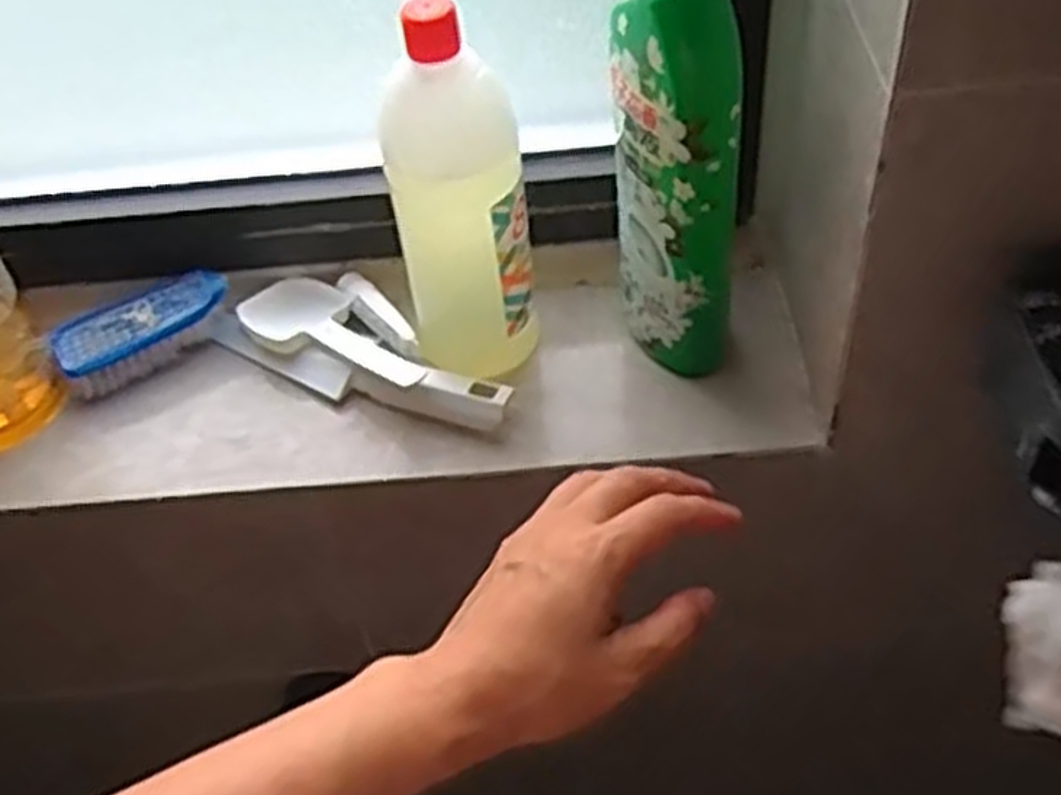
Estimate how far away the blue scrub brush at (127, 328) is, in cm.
61.2
